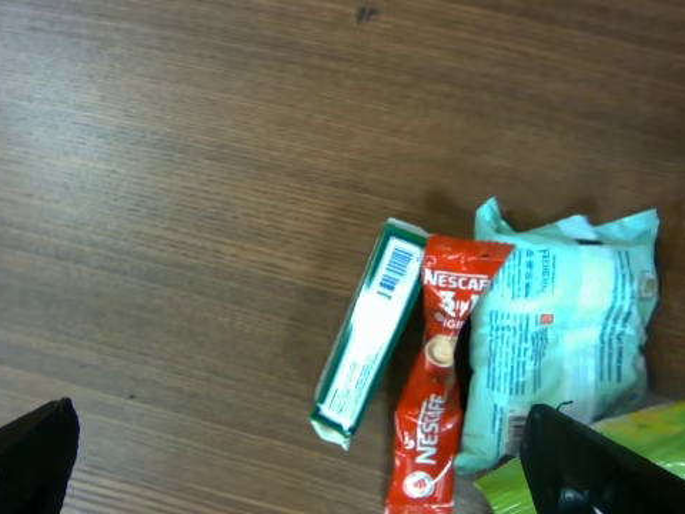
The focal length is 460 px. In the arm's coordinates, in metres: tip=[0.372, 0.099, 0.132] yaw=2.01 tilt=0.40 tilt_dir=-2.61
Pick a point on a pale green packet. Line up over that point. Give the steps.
Pale green packet: at (562, 313)
Spot straight below the gripper: (311, 316)
Error right in the image ≈ 0.105 m
Error up in the image ≈ 0.009 m
Image right, in the arm's axes = (cos(yaw), sin(yaw)) = (cos(2.01), sin(2.01)) = (-0.425, 0.905)
Image up, in the arm's axes = (-sin(yaw), cos(yaw)) = (-0.905, -0.425)
Move = error right * image right + error up * image up = 0.105 * (-0.425, 0.905) + 0.009 * (-0.905, -0.425) = (-0.053, 0.091) m
Goal = tip + move = (0.372, 0.099) + (-0.053, 0.091) = (0.319, 0.190) m
Distance to move = sqrt((-0.053)^2 + 0.091^2) = 0.105 m
Lined up before the move (within 0.02 m)? 0.105 >= 0.02, so no
